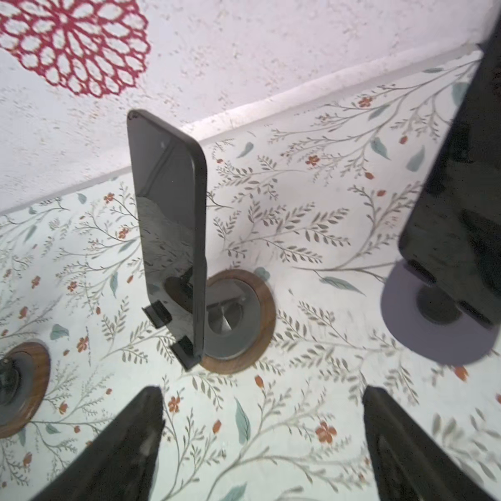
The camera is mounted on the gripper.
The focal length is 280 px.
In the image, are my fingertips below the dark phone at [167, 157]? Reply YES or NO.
YES

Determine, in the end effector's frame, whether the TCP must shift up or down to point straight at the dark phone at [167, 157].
up

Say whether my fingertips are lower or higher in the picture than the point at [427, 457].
higher

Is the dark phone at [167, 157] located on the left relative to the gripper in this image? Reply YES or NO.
YES

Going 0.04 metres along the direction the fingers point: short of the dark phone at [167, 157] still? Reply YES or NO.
YES

